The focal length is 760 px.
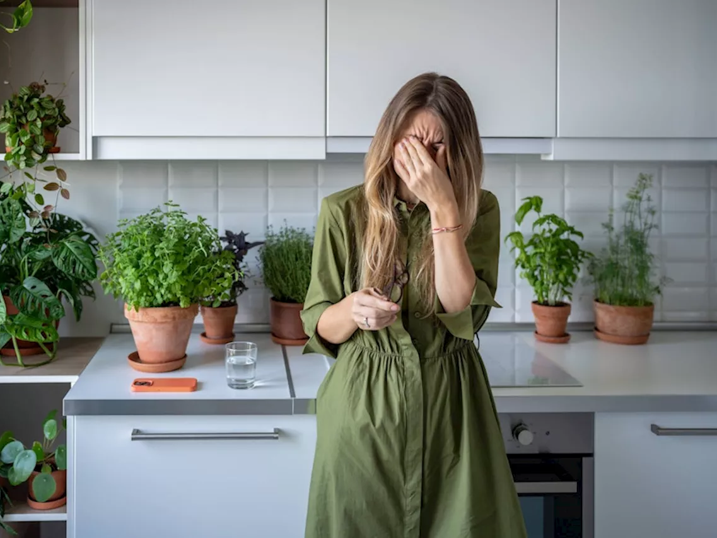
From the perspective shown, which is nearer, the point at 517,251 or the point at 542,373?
the point at 542,373

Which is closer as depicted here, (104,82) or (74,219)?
(104,82)

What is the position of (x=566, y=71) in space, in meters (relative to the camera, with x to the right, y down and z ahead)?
(0.55, -0.53, 2.03)

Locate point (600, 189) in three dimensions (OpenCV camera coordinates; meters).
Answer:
(0.78, -0.26, 2.45)

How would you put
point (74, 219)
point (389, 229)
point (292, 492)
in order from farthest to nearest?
point (74, 219) → point (292, 492) → point (389, 229)

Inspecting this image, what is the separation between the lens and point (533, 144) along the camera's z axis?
2.06 metres

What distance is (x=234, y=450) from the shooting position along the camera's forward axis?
1755 mm

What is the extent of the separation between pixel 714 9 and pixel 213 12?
52.5 inches

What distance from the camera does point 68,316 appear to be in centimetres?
237

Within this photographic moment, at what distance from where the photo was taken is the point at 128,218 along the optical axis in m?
2.36

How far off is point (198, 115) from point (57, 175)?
45 centimetres

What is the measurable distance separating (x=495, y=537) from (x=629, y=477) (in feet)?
1.61

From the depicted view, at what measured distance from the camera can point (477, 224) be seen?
5.04ft

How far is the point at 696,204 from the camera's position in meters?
2.48

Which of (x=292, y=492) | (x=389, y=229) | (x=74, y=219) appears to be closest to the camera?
(x=389, y=229)

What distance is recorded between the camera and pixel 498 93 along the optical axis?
79.7 inches

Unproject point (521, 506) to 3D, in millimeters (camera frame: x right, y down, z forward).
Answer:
(380, 552, 1777)

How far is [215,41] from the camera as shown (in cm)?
197

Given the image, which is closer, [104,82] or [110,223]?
[104,82]

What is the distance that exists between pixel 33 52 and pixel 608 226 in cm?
185

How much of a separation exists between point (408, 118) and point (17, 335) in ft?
3.95

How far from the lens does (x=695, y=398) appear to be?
1.77 meters

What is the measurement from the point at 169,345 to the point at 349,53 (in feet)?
2.90
